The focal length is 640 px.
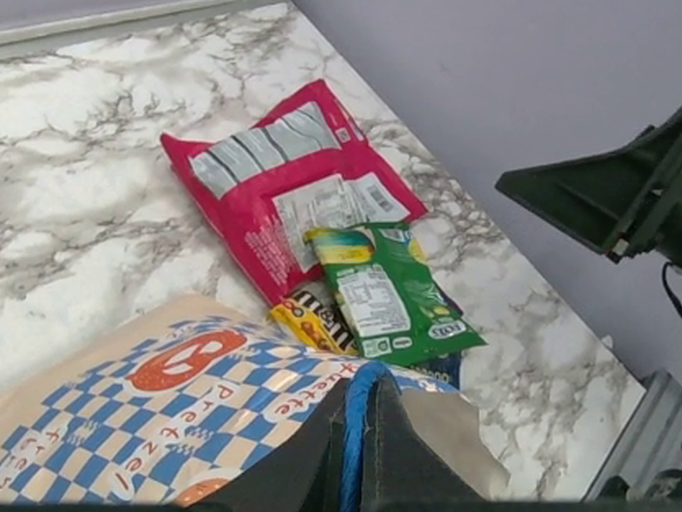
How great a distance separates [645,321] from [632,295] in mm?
40

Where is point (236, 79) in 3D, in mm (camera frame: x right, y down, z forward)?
(-119, -202, 771)

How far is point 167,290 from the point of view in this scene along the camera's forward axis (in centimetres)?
57.9

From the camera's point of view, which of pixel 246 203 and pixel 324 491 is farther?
pixel 246 203

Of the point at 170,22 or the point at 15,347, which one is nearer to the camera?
the point at 15,347

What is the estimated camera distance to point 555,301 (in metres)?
0.80

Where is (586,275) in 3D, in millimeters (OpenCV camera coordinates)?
(321, 25, 816)

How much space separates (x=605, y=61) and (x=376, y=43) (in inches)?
12.43

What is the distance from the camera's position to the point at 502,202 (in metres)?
0.85

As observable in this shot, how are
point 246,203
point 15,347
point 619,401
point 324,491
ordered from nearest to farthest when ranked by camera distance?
point 324,491 < point 15,347 < point 246,203 < point 619,401

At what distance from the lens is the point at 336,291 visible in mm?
599

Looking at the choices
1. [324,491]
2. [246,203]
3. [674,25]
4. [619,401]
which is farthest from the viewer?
[619,401]

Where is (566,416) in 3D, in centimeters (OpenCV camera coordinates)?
(25.6, 18.1, 69.6)

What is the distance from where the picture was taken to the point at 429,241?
0.76m

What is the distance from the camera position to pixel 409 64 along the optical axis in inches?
34.44

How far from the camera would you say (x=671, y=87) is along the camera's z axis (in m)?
0.67

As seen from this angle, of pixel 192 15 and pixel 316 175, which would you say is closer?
pixel 316 175

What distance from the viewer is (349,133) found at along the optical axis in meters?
0.75

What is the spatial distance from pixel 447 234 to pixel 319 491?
71.0 centimetres

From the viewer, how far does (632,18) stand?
67.6 cm

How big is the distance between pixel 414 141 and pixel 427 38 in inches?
5.14

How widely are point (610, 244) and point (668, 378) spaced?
1.718 ft

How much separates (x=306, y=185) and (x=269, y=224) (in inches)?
2.44
